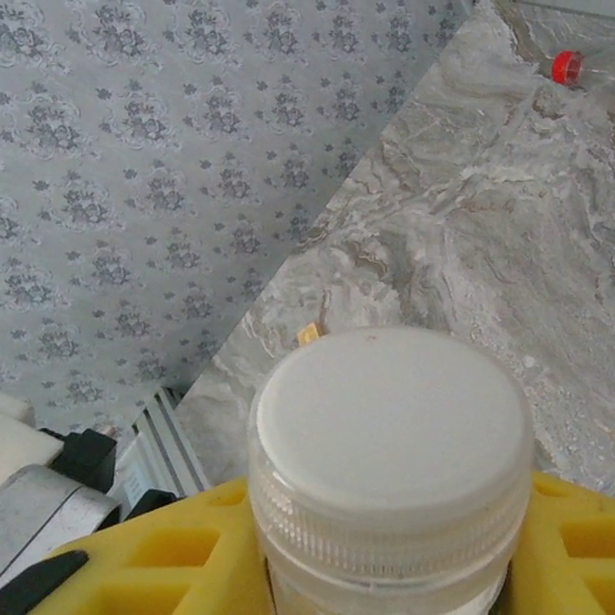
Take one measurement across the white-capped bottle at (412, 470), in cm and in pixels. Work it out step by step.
Real span ≈ 3.6 cm
Edge pixels: (250, 470), (529, 470)
Apparent span = 529 - 250 = 279 px
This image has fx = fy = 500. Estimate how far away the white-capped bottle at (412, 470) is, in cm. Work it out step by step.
Distance from the camera = focal length * real span / apparent span = 500 * 3.6 / 279 = 6.5 cm
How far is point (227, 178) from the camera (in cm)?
63.5
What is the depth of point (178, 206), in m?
0.617
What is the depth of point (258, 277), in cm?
74.5
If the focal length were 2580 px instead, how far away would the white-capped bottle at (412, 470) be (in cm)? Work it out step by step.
Distance from the camera = focal length * real span / apparent span = 2580 * 3.6 / 279 = 33.3 cm
